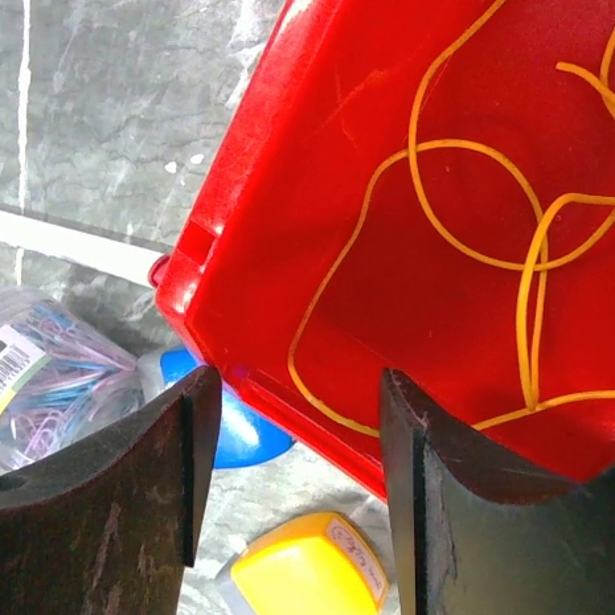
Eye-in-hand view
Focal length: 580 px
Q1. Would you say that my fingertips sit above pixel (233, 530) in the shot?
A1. yes

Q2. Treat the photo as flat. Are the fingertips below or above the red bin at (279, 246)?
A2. below

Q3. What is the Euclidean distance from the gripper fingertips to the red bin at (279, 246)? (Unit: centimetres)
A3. ~3.7 centimeters

